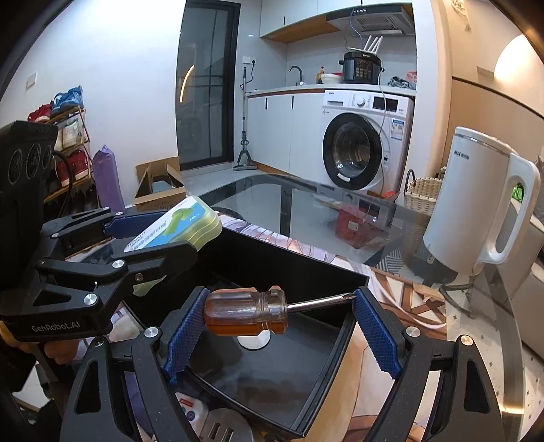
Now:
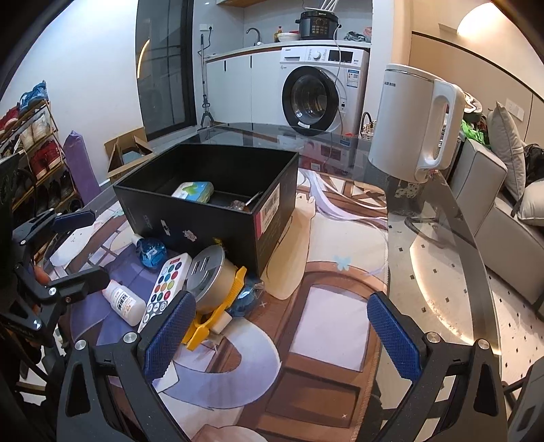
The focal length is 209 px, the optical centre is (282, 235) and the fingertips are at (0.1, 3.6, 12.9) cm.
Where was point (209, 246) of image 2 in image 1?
[233, 410]
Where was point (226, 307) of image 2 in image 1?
out of view
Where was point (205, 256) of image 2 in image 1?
[227, 426]
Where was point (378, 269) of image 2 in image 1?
[426, 418]
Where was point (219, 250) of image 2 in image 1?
[246, 429]
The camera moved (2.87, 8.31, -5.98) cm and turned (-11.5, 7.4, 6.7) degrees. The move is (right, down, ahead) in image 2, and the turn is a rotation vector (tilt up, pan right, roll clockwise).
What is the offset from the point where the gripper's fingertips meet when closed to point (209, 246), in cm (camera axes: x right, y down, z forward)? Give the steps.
In image 1: (233, 410)
Lens distortion: too large to triangulate
Depth by eye ≈ 17.2 cm
Right of the camera ≈ -6.3 cm
Down from the camera ≈ 0.9 cm
Offset = (right, down, depth) - fingertips = (-6.3, 0.9, 17.2) - (0.1, 3.6, 12.9) = (-6.4, -2.7, 4.3) cm
Is that point where the fingertips would close? no
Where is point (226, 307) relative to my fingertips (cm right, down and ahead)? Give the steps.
In image 1: out of view, so can't triangulate
Depth by eye ≈ 14.2 cm
Right of the camera ≈ -4.1 cm
Down from the camera ≈ 5.2 cm
Offset = (right, down, depth) - fingertips = (-4.1, 5.2, 14.2) - (0.1, 3.6, 12.9) = (-4.2, 1.6, 1.3) cm
Is that point where the fingertips would close? no
